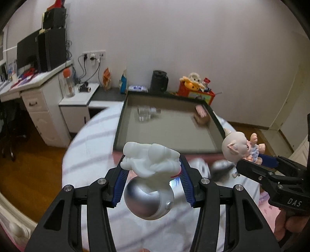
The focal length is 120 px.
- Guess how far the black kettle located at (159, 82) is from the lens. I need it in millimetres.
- 1036 mm.
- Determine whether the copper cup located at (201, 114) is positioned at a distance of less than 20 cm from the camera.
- No.
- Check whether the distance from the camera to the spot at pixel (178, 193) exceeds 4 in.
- Yes.
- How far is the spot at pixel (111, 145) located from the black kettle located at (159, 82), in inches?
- 35.1 in.
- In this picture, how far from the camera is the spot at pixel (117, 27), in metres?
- 0.768 m.
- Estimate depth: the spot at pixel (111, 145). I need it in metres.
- 0.276 m.
